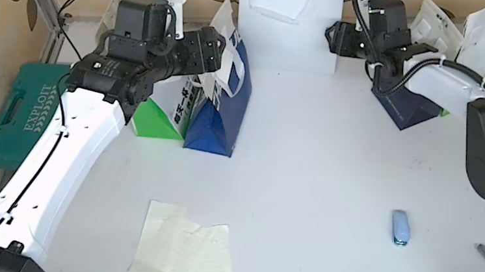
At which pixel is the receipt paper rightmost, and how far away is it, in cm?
(378, 270), 84.4 cm
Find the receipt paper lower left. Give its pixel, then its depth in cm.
(212, 259), 85.9 cm
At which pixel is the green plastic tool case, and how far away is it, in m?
(29, 81), 1.050 m
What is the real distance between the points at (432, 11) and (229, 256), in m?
0.582
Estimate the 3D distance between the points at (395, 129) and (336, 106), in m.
0.135
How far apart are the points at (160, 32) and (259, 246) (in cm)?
47.1
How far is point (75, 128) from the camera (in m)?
0.501
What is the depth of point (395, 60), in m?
0.775
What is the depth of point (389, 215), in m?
0.901
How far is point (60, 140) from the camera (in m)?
0.487
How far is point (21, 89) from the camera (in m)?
1.042
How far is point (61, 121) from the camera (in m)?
0.499
